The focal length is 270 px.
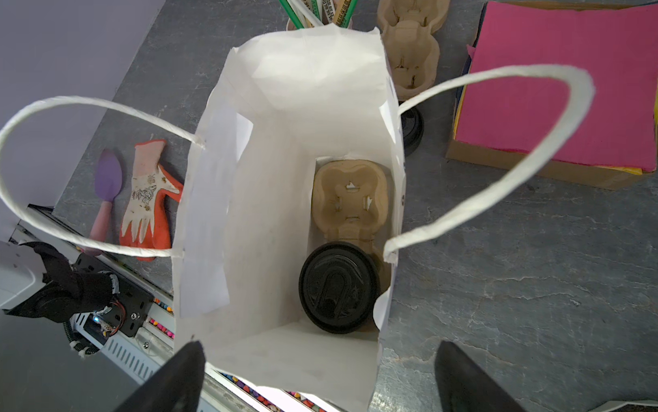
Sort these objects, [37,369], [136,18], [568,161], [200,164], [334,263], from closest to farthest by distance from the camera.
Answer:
[200,164] → [334,263] → [568,161] → [37,369] → [136,18]

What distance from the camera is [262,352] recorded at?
20.3cm

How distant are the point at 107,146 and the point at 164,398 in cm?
68.7

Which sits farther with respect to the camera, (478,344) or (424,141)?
(424,141)

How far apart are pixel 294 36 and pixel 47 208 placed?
761mm

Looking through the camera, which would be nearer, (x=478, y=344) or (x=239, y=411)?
(x=478, y=344)

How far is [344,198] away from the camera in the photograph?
416 millimetres

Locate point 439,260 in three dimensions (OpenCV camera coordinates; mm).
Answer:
(153, 70, 388)

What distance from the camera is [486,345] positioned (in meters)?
0.355

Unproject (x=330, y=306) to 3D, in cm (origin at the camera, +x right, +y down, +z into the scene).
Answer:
(0.1, 9.8, 28.6)

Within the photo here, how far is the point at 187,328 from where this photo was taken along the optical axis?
0.554ft

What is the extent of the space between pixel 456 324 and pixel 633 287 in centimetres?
20.2

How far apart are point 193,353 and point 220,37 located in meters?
0.650

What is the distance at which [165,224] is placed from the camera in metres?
0.479

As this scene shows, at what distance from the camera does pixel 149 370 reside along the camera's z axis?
436mm

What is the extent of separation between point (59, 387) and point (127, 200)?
0.327 meters

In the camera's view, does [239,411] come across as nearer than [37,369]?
Yes

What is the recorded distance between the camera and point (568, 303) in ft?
1.143

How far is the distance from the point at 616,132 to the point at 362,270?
33.5 cm

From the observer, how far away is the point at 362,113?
0.273 meters

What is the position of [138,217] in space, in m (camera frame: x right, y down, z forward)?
(-0.351, 0.020, 0.486)

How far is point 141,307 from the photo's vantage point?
0.461 m

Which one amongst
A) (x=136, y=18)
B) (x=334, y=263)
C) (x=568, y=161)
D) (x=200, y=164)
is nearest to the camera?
(x=200, y=164)
